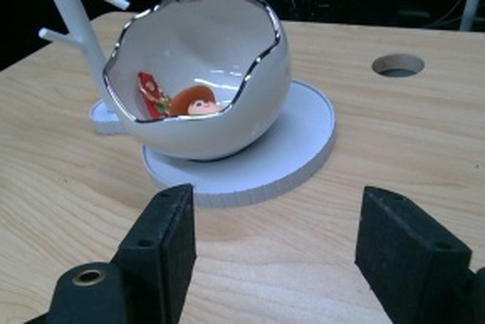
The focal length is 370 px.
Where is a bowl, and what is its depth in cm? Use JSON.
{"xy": [197, 46], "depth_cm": 31.2}
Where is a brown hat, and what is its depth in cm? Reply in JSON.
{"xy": [197, 93], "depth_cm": 28.6}
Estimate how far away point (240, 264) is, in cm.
23.3
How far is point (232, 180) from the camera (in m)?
0.268
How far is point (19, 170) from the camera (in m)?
0.354
